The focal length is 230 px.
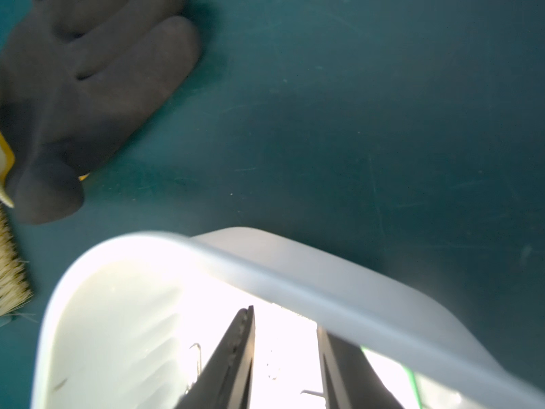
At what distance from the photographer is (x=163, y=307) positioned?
113mm

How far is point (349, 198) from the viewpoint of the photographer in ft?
0.353

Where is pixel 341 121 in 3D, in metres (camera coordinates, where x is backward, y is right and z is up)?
(-0.106, 0.033, 0.037)

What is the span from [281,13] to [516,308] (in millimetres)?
160

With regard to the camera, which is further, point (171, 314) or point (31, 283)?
point (31, 283)

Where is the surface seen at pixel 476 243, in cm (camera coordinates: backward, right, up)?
(-9.3, 8.5, -1.5)

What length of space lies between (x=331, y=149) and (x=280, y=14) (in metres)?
0.068

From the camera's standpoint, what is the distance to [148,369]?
0.373 feet

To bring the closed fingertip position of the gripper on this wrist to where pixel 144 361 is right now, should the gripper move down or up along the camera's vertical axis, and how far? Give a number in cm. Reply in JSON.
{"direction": "down", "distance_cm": 2.0}

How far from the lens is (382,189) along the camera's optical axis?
10.3 cm

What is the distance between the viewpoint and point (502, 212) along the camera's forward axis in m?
0.089

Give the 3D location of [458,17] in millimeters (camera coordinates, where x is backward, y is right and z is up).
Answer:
(-88, 76, 71)

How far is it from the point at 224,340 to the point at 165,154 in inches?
4.16

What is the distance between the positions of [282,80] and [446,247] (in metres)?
0.104

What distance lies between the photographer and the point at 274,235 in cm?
12.0

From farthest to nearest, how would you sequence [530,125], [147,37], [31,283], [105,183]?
[31,283] > [105,183] > [147,37] > [530,125]

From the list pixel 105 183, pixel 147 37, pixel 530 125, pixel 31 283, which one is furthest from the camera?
pixel 31 283

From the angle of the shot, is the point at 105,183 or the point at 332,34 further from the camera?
the point at 105,183

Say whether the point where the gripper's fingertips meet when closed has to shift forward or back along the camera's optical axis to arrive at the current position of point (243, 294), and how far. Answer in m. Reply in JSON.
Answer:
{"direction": "forward", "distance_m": 0.029}

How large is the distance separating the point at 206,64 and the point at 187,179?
0.061m

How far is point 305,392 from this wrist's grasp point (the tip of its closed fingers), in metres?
0.048

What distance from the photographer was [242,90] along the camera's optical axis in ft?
0.395

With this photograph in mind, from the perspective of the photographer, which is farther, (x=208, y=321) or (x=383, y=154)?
(x=208, y=321)

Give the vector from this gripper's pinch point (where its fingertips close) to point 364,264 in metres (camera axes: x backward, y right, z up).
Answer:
(-0.012, 0.035, 0.021)

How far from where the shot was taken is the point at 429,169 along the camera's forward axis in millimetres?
96

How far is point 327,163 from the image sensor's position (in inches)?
4.31

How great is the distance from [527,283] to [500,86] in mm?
74
